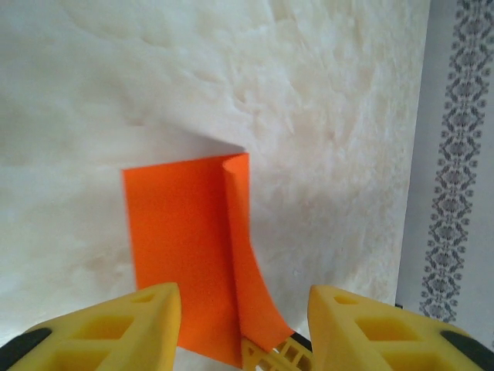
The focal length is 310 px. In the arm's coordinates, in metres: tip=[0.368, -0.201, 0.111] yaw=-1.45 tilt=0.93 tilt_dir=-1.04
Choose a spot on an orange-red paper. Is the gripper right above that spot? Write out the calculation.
Orange-red paper: at (187, 206)
Where the gripper would land: (99, 239)
Error right in the image ≈ 0.057 m
Error up in the image ≈ 0.009 m
Image right, in the arm's axes = (cos(yaw), sin(yaw)) = (cos(-1.45), sin(-1.45)) = (0.121, -0.993)
Image up, in the arm's axes = (-sin(yaw), cos(yaw)) = (0.993, 0.121)
Move = error right × image right + error up × image up = 0.057 × (0.121, -0.993) + 0.009 × (0.993, 0.121) = (0.016, -0.056) m
New position = tip + move = (0.368, -0.201) + (0.016, -0.056) = (0.384, -0.257) m
Distance to move = √(0.016² + (-0.056)²) = 0.058 m
Lined up (within 0.02 m)? 0.058 ≥ 0.02, so no
